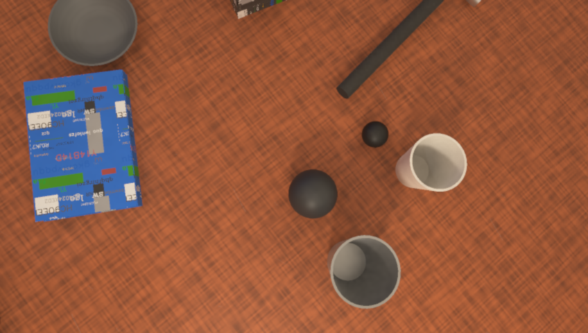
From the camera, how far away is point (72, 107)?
1.801 feet

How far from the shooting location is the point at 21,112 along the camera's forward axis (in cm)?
56.4

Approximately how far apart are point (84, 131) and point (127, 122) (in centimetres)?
6.0

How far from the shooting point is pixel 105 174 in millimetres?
540

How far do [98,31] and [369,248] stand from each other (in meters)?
0.51

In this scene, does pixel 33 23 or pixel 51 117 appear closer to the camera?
pixel 51 117

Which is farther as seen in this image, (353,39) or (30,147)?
(353,39)

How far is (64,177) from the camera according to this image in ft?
1.76

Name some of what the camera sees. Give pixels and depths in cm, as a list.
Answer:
- book [82, 145]: 54.3 cm
- cup [364, 270]: 56.3 cm
- ball [375, 134]: 55.8 cm

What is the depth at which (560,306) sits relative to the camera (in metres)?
0.58

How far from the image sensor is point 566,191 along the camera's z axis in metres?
0.61

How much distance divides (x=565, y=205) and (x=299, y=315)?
450 mm

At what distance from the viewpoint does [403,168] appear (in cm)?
53.8

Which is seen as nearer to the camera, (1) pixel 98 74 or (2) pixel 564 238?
(1) pixel 98 74

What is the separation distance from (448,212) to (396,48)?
267 mm

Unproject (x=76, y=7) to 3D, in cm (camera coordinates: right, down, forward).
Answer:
(-32.6, -23.8, 57.7)

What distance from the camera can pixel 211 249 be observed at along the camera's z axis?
558 millimetres

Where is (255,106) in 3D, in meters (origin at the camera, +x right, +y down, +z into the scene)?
(-0.059, -0.092, 0.590)
